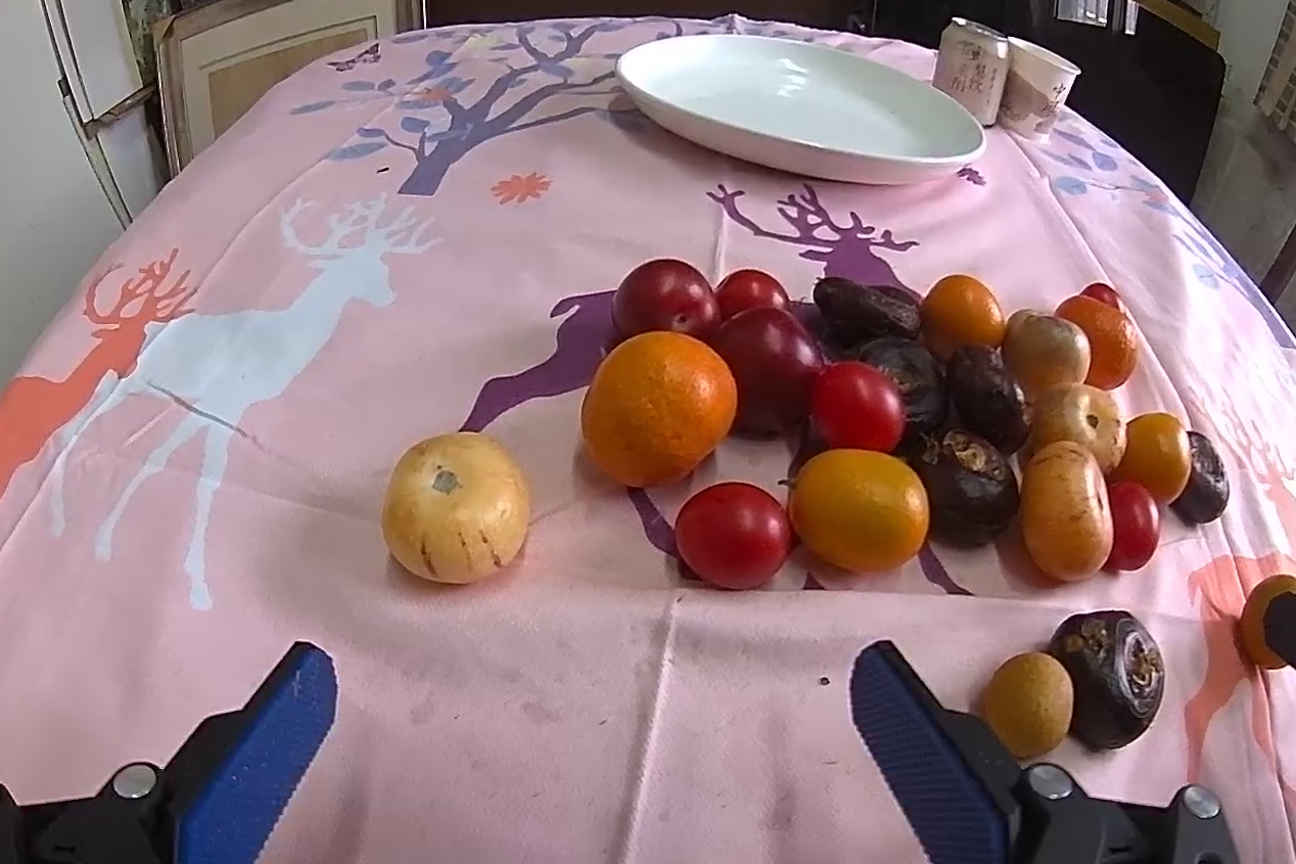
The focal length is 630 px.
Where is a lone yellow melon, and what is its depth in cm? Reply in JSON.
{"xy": [456, 507], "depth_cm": 15.7}
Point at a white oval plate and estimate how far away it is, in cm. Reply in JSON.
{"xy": [801, 108], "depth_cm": 38.2}
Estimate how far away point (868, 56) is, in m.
0.494
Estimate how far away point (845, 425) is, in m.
0.176
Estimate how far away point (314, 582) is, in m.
0.176
